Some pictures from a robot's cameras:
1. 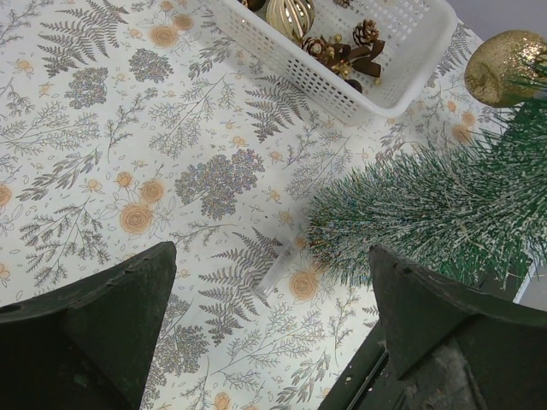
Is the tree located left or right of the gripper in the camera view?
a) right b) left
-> a) right
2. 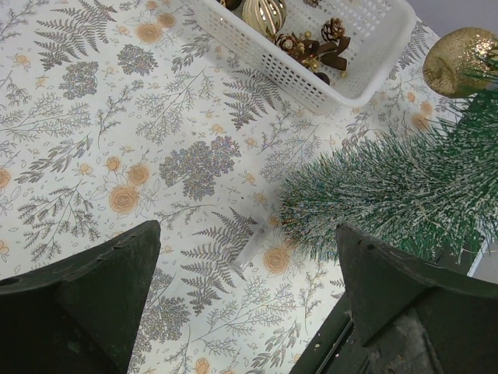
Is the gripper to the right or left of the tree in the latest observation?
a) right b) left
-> b) left
